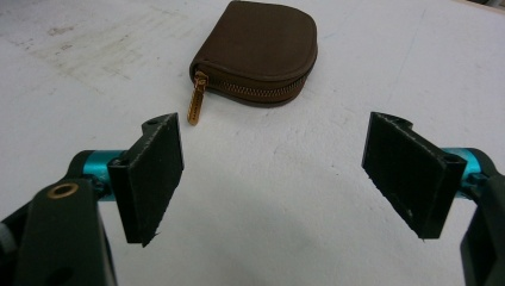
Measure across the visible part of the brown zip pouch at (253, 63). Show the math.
True span ≈ 8.7 cm
Edges: (192, 63), (313, 63)
Span in the image = 313 - 192 = 121 px
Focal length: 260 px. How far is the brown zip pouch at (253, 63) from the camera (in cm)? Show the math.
Depth = focal length × true span / span in the image = 260 × 8.7 / 121 = 18.7 cm
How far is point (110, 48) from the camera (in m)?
0.23
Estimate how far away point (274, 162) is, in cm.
16.2
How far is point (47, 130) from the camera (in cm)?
16.9
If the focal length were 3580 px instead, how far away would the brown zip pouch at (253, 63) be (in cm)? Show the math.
Depth = focal length × true span / span in the image = 3580 × 8.7 / 121 = 257.4 cm
